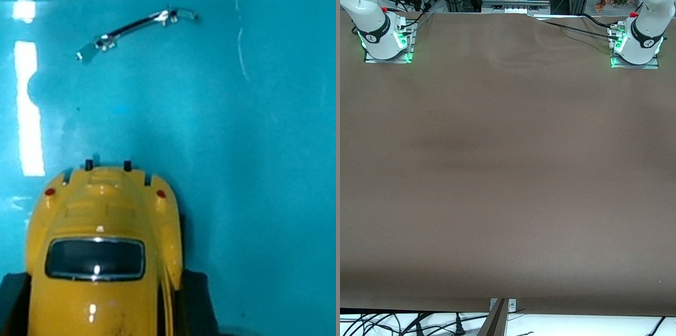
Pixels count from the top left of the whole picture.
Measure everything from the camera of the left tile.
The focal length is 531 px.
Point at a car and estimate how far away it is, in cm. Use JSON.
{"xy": [104, 272], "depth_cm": 13.5}
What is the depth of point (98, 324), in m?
0.131
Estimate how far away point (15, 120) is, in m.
0.179
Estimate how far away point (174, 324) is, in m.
0.144
